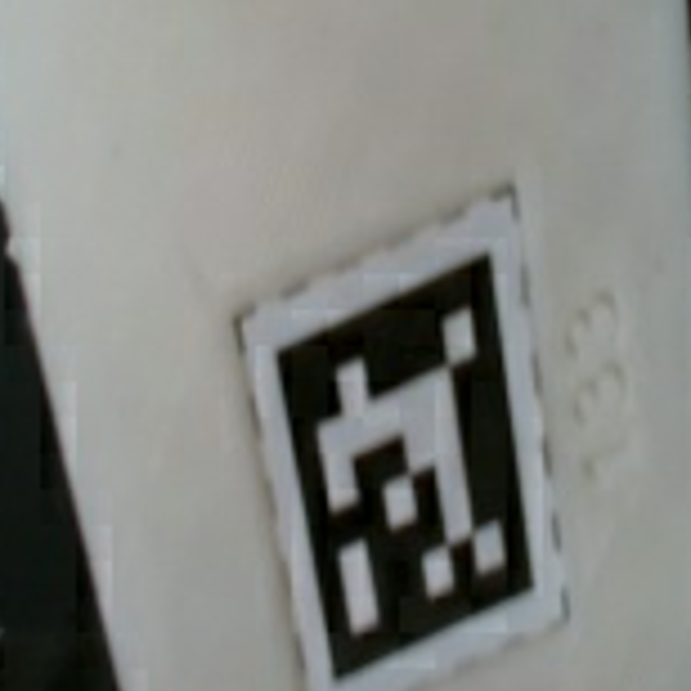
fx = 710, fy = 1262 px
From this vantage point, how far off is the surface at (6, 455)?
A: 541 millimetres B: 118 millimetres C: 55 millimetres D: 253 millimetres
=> D
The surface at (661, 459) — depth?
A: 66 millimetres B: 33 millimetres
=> A
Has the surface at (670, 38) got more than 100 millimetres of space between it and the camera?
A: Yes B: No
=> B
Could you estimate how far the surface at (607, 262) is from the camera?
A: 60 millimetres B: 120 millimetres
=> A
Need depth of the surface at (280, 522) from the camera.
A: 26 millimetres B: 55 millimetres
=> B
